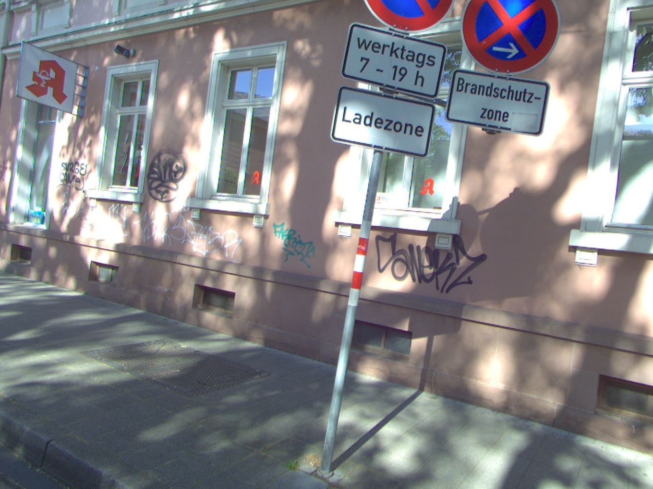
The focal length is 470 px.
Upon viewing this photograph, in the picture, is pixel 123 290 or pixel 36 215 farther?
pixel 36 215

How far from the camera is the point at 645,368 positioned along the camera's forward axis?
349cm

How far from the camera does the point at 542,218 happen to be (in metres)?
4.12

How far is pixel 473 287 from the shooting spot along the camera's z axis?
174 inches

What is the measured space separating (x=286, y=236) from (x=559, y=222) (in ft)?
10.1

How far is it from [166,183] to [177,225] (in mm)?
668

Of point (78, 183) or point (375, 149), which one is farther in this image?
point (78, 183)

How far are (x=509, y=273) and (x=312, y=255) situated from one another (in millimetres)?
2259

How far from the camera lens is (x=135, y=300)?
728cm

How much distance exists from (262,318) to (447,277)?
2389 mm

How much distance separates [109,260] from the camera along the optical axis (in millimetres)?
7782

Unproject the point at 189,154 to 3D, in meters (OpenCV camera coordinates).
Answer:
(-1.91, -1.22, 6.94)

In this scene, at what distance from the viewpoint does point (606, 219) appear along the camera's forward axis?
3.88 metres

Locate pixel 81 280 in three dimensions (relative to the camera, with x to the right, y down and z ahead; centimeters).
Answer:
(-398, 58, 814)

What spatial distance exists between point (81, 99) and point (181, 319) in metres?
4.59

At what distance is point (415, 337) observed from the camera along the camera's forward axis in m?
4.64

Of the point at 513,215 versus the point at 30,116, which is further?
the point at 30,116

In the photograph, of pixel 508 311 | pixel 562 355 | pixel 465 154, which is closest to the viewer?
pixel 562 355

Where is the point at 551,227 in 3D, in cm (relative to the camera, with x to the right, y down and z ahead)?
(201, -15, 406)

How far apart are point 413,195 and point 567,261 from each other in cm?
186

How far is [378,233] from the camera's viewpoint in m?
5.11

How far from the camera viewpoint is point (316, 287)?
17.5 ft

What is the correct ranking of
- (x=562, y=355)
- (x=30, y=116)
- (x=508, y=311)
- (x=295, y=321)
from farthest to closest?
(x=30, y=116)
(x=295, y=321)
(x=508, y=311)
(x=562, y=355)
